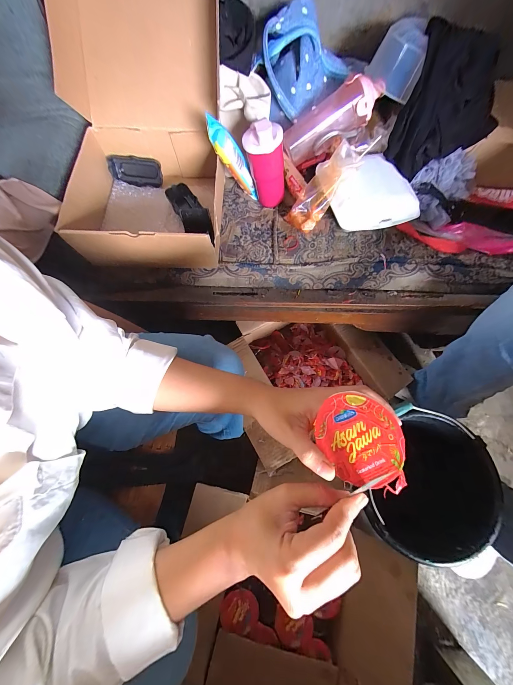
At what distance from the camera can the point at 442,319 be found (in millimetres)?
574

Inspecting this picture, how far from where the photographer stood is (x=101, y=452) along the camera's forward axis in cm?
37.5

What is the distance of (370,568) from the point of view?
0.48 m

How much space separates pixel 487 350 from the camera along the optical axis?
44.8 centimetres

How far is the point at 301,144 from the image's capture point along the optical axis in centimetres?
55.6

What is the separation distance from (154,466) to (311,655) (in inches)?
18.51

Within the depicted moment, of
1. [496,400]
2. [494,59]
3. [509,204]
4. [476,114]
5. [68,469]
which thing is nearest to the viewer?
[68,469]

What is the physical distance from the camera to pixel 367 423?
0.20 meters

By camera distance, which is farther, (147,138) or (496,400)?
(496,400)

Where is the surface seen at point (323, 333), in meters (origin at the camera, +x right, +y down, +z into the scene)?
(0.206, -0.026, 0.757)

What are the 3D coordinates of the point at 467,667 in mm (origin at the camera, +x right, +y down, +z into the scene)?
(442, 681, 514)

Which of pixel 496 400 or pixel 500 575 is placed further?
pixel 496 400

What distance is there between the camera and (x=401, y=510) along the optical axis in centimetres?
53.1

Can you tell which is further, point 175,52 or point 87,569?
point 175,52

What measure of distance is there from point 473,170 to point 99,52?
35.34 inches

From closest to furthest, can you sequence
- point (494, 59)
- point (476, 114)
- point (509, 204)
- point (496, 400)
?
1. point (494, 59)
2. point (476, 114)
3. point (509, 204)
4. point (496, 400)

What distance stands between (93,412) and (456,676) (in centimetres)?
86.4

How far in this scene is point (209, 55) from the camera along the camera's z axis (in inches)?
16.57

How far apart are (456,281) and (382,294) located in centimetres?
14.6

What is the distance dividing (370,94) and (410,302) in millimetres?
432

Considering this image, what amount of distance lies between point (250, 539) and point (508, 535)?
64.7 centimetres

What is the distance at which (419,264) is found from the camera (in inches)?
19.83

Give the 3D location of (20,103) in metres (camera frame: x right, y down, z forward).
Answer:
(-0.471, -0.477, 0.490)
